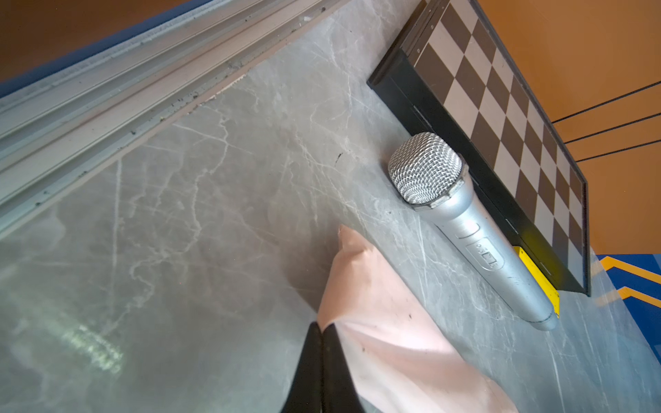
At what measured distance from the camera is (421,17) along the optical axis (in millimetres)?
183

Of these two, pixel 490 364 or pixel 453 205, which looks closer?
pixel 453 205

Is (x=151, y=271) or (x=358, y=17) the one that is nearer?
(x=151, y=271)

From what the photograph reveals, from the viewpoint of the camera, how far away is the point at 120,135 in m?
0.122

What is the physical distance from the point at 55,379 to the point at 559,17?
0.495 metres

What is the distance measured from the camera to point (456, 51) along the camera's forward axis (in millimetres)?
203

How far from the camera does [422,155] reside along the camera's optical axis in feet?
0.493

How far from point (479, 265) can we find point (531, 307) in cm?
7.1

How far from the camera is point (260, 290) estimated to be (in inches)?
4.97

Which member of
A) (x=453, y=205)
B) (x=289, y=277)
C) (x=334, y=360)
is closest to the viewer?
(x=334, y=360)

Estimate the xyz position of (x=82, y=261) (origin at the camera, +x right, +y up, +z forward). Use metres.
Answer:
(-0.100, -0.023, 0.095)

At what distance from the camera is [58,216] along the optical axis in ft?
0.310

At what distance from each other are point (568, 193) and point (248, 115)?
36.6 centimetres

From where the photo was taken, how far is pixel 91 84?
0.139 m

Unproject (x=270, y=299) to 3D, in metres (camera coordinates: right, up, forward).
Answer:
(-0.029, -0.050, 0.128)

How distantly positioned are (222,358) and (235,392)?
0.017 meters

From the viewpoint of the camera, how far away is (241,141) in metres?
0.136
